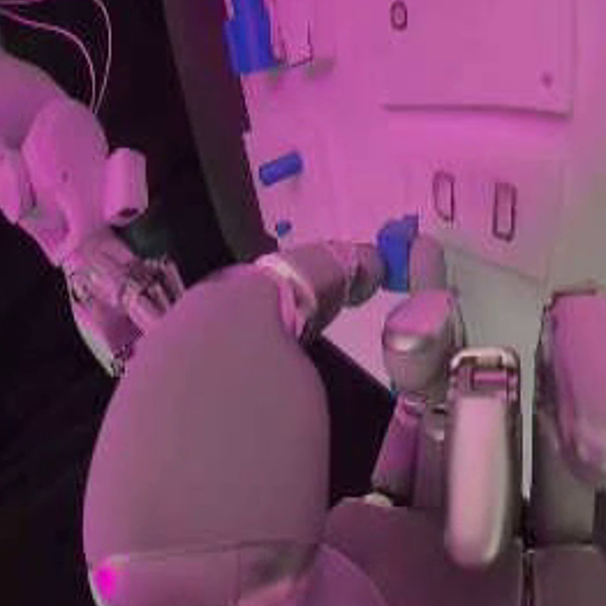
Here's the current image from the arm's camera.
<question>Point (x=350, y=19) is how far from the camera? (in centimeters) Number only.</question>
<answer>17.6</answer>
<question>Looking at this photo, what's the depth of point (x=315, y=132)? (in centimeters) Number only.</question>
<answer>25.7</answer>
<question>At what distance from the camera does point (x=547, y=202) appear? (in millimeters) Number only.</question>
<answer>114</answer>
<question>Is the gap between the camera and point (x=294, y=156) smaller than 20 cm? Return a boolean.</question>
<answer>false</answer>
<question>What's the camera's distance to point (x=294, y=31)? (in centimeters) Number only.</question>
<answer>20.5</answer>
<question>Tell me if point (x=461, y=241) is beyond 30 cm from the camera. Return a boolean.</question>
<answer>false</answer>
